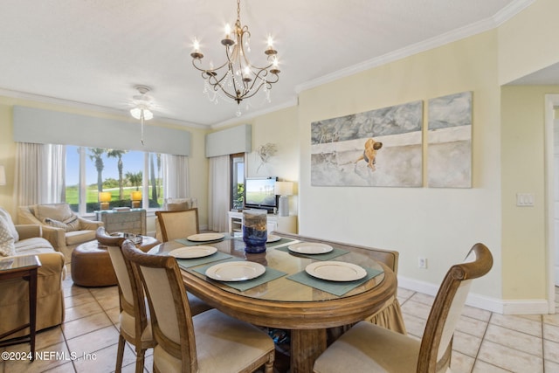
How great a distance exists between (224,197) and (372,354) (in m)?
5.37

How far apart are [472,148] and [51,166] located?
6.18m

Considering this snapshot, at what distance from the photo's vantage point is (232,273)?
1.28 metres

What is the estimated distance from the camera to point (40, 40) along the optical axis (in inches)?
104

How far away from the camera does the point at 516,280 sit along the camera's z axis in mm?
2387

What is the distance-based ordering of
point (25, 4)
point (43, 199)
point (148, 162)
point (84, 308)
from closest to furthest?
point (25, 4) < point (84, 308) < point (43, 199) < point (148, 162)

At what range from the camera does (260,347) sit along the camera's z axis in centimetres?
119

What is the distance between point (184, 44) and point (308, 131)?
1891 mm

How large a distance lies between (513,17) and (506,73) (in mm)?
451

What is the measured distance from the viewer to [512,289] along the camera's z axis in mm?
2385

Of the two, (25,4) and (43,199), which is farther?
(43,199)

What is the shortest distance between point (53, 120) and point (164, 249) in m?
4.34

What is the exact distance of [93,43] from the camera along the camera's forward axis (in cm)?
271

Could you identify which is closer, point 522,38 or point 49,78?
point 522,38

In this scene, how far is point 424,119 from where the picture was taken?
2.75 m

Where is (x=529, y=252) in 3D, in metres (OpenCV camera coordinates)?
(2.29, 0.60, 2.38)

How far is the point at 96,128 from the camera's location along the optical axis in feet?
16.2

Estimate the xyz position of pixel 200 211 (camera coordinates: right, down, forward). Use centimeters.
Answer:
(-197, 63, 648)

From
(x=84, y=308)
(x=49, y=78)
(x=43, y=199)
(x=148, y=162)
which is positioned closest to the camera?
(x=84, y=308)

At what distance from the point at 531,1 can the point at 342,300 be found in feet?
9.20

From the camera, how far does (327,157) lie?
3.51 meters

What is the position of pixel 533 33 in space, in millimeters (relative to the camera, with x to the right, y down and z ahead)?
(2037, -1227, 2094)

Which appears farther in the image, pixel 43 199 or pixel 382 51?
pixel 43 199
